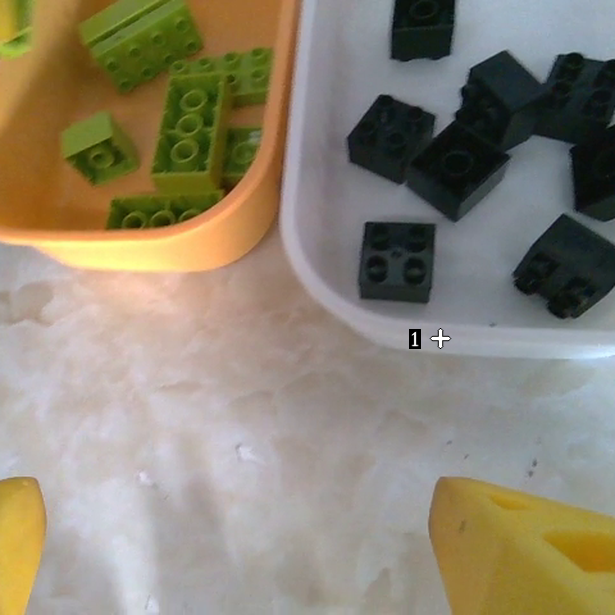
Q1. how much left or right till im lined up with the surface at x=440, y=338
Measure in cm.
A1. About 6.7cm right.

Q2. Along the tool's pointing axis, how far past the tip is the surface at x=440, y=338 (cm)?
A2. The surface at x=440, y=338 is 7.6cm ahead.

